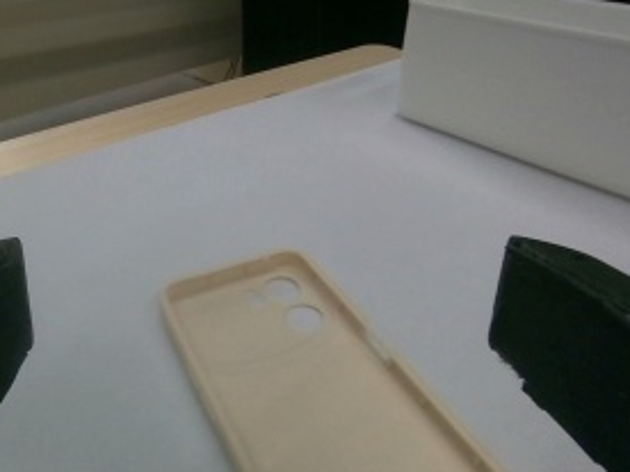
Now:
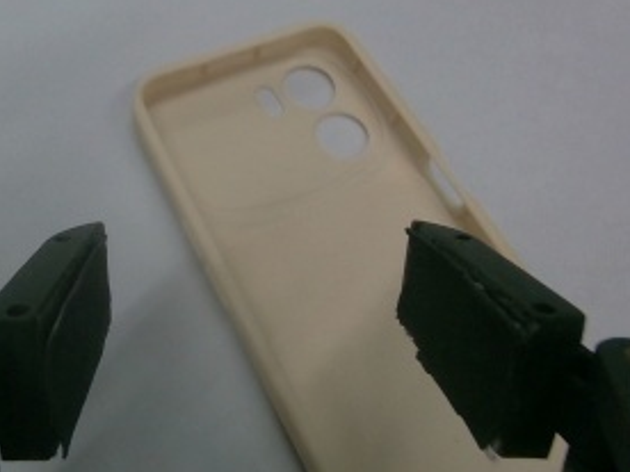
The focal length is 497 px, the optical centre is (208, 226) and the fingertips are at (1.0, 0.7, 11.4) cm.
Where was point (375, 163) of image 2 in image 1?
[328, 334]
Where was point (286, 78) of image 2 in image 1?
[266, 285]
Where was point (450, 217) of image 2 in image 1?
[384, 367]
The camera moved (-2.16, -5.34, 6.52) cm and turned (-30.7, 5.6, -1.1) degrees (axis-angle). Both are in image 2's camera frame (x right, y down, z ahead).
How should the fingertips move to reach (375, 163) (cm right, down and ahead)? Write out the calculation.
Match in image 1: (328, 334)
Lens distortion: small
Without the rotation = (328, 334) rotated by (30.7, -5.6, 1.1) degrees = (280, 63)
Shift in y = 63 − 163 = -100 px
Pixels from centre = 63 − 226 = -163 px
Depth = (focal length × move down − pixels from centre × move ahead) / shift = (497 × (-5.34) − (-163) × 6.52) / (-100) = (-2653.98 − (-1062.76)) / (-100) = -1591.22 / (-100) = 15.9 cm
Right of the camera = (x − centre x) × depth / focal length = (375 − 208) × 15.9 / 497 = 5.3 cm
Down from the camera = (y − centre y) × depth / focal length = (163 − 226) × 15.9 / 497 = -2.0 cm
Offset = (right, down, depth) − fingertips = (5.3, -2.0, 15.9) − (1.0, 0.7, 11.4) = (4.3, -2.7, 4.5) cm
Would the fingertips close on that exact spot? no
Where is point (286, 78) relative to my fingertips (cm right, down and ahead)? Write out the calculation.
Match in image 1: (266, 285)
Lens distortion: small
Without the rotation = (266, 285) rotated by (30.7, -5.6, 1.1) degrees = (220, 7)
Shift in y = 7 − 78 = -71 px
Pixels from centre = 7 − 226 = -219 px
Depth = (focal length × move down − pixels from centre × move ahead) / shift = (497 × (-5.34) − (-219) × 6.52) / (-71) = (-2653.98 − (-1427.88)) / (-71) = -1226.1 / (-71) = 17.3 cm
Right of the camera = (x − centre x) × depth / focal length = (286 − 208) × 17.3 / 497 = 2.7 cm
Down from the camera = (y − centre y) × depth / focal length = (78 − 226) × 17.3 / 497 = -5.2 cm
Offset = (right, down, depth) − fingertips = (2.7, -5.2, 17.3) − (1.0, 0.7, 11.4) = (1.7, -5.9, 5.9) cm
Would the fingertips close on that exact spot? no
